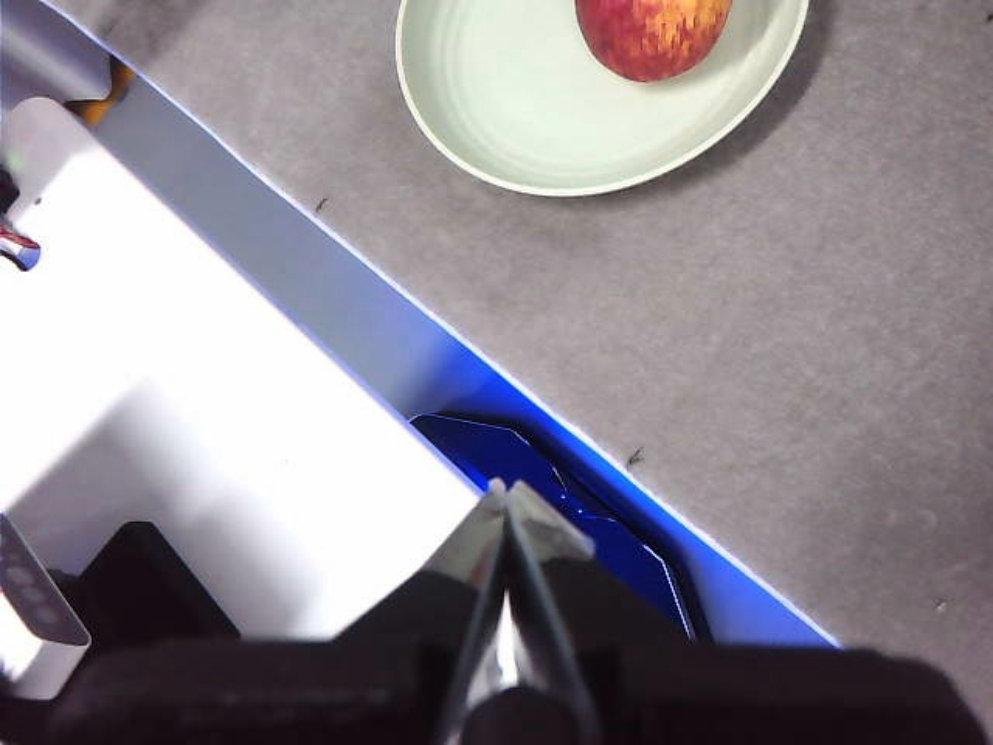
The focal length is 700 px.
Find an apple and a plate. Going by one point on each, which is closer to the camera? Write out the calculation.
Apple: pixel (650, 31), depth ≈ 29.7 cm
Plate: pixel (511, 107), depth ≈ 36.5 cm
Comparison: 29.7 < 36.5
Closer to the camera: apple
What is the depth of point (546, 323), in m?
0.337
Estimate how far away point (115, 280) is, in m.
0.418
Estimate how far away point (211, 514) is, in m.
0.367
